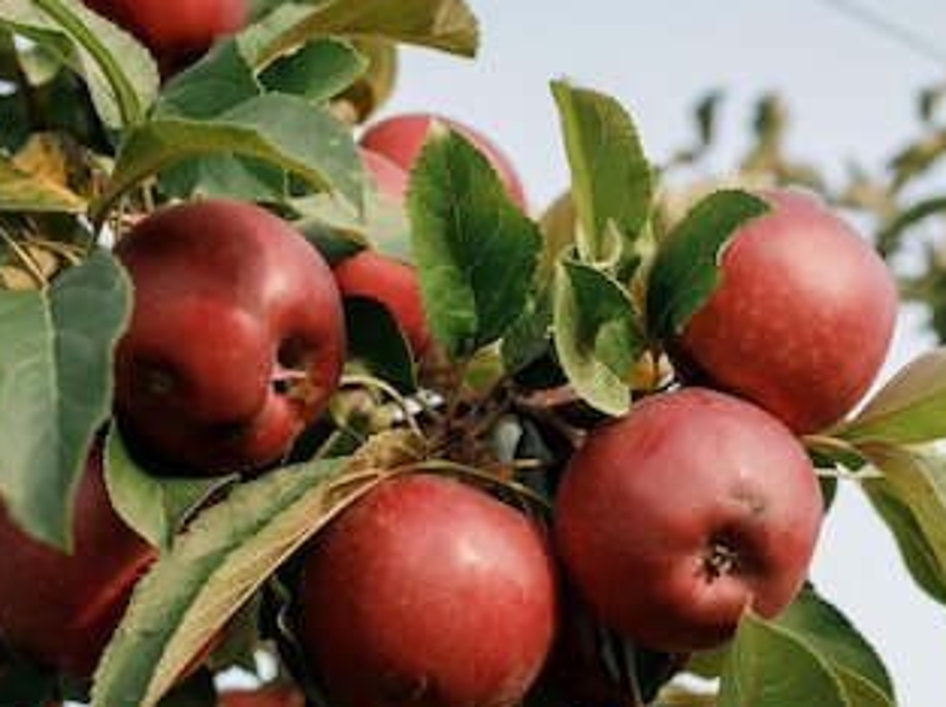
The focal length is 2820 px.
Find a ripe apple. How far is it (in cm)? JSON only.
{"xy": [225, 336], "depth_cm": 76.6}
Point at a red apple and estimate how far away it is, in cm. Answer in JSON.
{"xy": [687, 518], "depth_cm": 79.0}
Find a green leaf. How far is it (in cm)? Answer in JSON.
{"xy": [222, 575], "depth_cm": 74.8}
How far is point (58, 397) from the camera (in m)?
0.69
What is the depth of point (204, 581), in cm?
76.2
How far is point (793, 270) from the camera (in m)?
0.84
